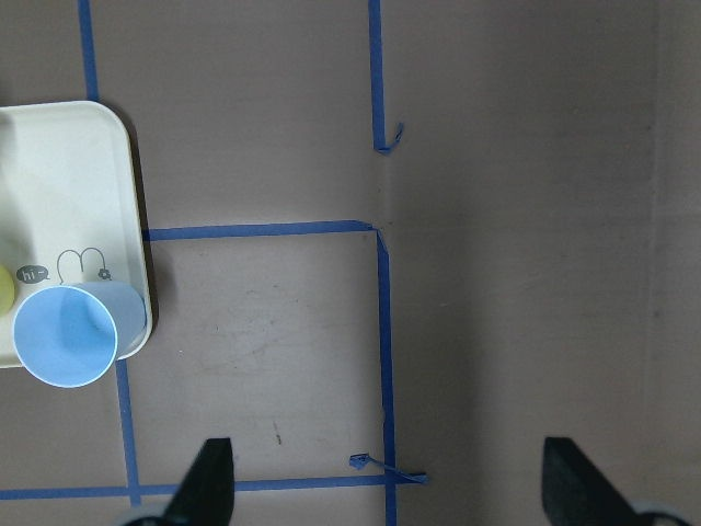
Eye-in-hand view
Query: Are my finger tips less than 16 centimeters off from the paper cup near (71, 331)? Answer yes or no.
Result: no
